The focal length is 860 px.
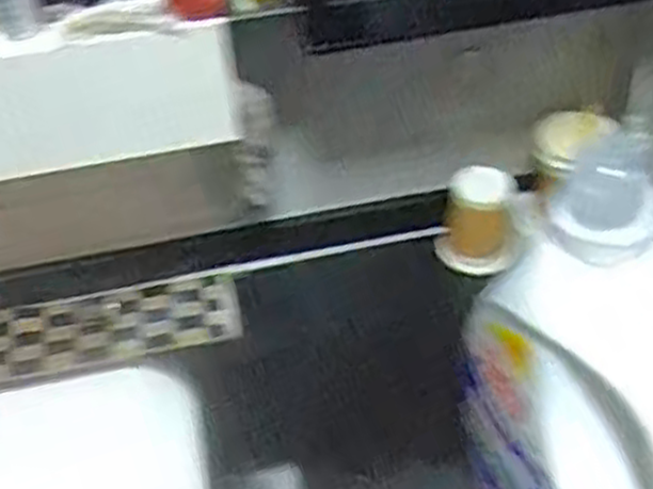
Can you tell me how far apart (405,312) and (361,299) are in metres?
0.049

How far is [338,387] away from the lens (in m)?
0.862

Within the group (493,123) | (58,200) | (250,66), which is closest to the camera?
(250,66)

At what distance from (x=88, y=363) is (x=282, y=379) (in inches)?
7.68

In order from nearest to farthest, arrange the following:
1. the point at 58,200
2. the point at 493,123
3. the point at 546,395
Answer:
1. the point at 546,395
2. the point at 58,200
3. the point at 493,123

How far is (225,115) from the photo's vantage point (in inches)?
25.98

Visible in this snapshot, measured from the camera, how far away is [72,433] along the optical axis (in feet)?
2.811

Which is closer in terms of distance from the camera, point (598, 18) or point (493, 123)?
point (598, 18)

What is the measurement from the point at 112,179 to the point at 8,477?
0.331m

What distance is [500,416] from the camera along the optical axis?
23.60 inches

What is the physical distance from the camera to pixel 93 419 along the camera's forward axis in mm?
860

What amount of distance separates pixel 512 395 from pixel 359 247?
0.368 m

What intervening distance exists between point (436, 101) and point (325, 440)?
0.349 m

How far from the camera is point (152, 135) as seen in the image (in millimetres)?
657

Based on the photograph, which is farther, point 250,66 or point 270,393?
point 270,393

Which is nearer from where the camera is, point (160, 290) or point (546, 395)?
point (546, 395)

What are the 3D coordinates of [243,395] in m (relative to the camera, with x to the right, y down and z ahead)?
(-0.085, 0.156, 0.873)

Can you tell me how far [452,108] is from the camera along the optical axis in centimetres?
83.8

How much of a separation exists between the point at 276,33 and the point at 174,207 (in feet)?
0.844

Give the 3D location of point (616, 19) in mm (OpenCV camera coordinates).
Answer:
(256, -199, 769)

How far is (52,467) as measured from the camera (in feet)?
2.811

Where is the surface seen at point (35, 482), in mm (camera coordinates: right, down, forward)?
(-295, 241, 855)

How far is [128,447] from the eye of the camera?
0.870 meters
